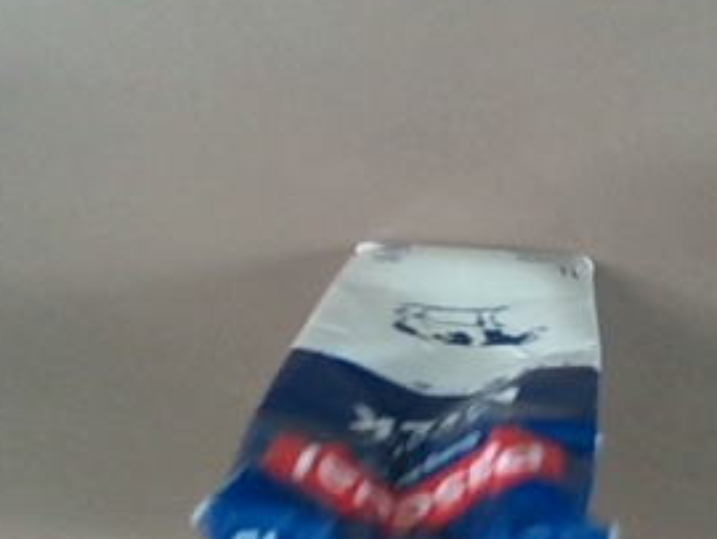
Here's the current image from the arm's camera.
Query: Checking: how far is point (710,1) from my camera right now? Roughly is fine.
Result: 0.29 meters
Query: Point (497,83) is less than 0.2 meters from camera, true? True or false?
Result: false
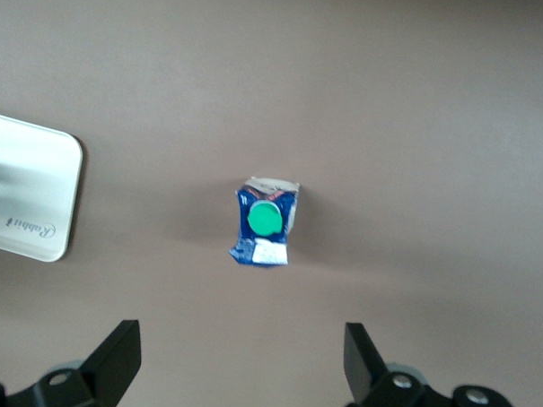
Query: Checking: how far is point (43,397) from my camera right now? Roughly is fine.
Result: 0.10 meters
Query: Point (321,329) is less than 0.2 meters from camera, true? True or false?
Result: false
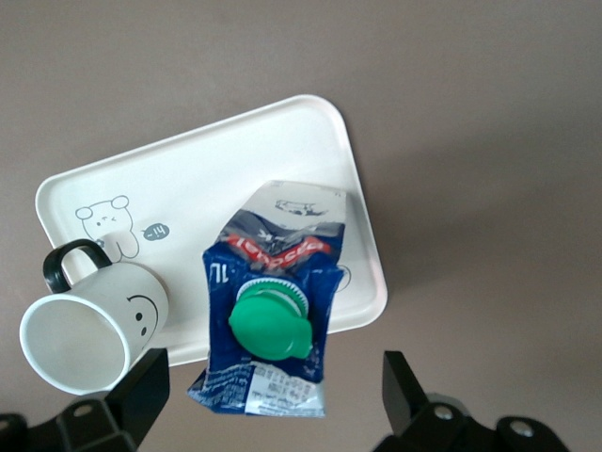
Query: Checking: how far is point (413,18) from my camera right now? Roughly is fine.
Result: 0.29 meters
Query: Point (49,328) is less than 0.7 meters from camera, true? True or false?
Result: true
